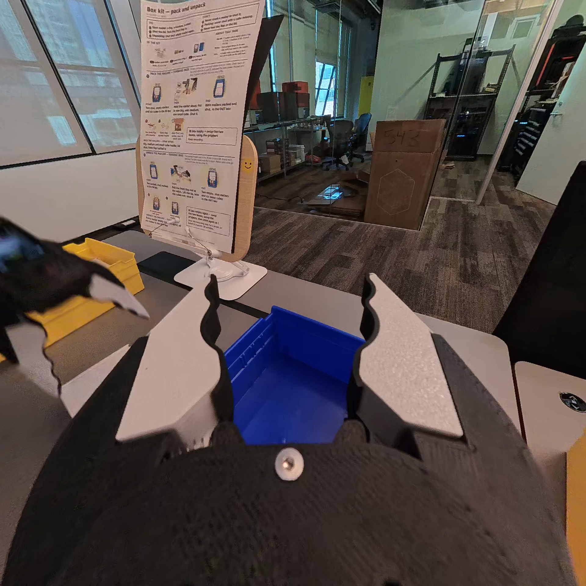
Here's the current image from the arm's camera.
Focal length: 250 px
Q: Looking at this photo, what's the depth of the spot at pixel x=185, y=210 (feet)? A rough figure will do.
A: roughly 2ft
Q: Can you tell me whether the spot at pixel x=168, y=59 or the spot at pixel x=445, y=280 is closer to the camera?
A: the spot at pixel x=168, y=59
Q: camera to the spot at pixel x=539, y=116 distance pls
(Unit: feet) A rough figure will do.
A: roughly 11ft
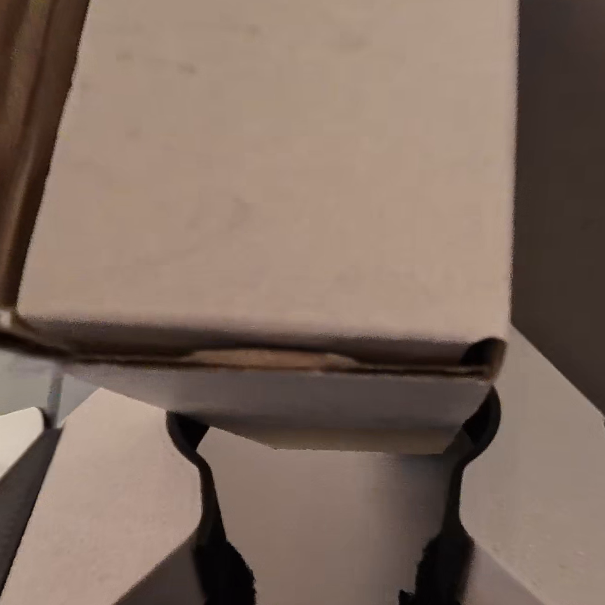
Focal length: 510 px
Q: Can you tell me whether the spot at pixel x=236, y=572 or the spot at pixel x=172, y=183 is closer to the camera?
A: the spot at pixel x=172, y=183
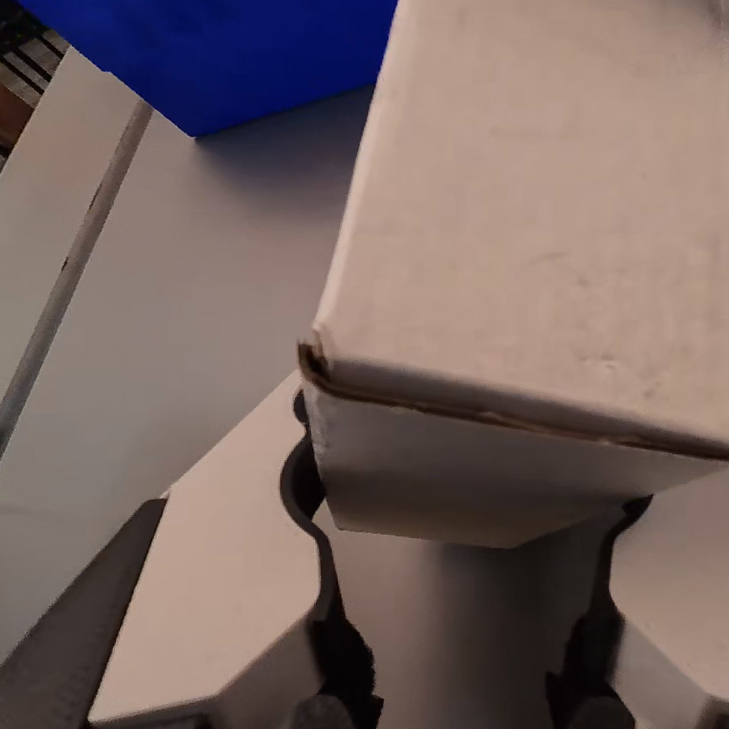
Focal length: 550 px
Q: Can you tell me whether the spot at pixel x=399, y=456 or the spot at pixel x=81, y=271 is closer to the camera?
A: the spot at pixel x=399, y=456
